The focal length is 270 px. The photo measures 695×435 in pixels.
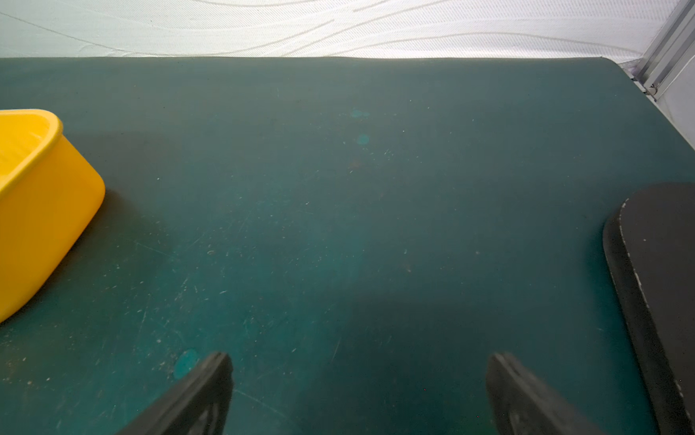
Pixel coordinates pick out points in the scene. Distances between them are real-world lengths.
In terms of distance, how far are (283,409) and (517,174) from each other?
24.5cm

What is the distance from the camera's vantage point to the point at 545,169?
0.236 metres

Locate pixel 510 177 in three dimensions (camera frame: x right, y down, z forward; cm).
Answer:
(14.5, -3.3, 23.3)

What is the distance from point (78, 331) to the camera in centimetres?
18.0

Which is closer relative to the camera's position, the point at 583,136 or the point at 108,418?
the point at 108,418

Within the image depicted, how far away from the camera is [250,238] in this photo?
215 millimetres

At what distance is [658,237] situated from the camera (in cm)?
16.8

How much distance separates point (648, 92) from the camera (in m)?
0.315

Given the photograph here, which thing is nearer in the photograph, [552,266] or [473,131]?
[552,266]

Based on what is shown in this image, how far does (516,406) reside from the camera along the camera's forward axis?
0.259ft

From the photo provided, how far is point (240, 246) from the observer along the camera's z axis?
8.29 inches

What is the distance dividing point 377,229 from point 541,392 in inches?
5.71

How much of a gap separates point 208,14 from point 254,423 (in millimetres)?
488

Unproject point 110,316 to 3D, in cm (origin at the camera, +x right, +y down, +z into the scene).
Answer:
(-15.9, 6.2, 18.4)

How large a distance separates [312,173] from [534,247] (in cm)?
19.0

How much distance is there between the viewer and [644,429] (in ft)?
0.419

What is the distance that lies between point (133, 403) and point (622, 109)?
48.7cm

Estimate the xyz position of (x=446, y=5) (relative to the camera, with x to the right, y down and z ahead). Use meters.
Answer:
(0.124, -0.247, 0.329)

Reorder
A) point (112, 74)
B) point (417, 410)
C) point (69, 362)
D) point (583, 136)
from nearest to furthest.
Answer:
1. point (417, 410)
2. point (69, 362)
3. point (583, 136)
4. point (112, 74)

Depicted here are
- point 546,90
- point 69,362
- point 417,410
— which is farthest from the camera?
point 546,90

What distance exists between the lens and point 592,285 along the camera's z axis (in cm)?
17.2

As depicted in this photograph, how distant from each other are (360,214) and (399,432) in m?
0.136

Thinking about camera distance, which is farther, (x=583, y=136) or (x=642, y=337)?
(x=583, y=136)
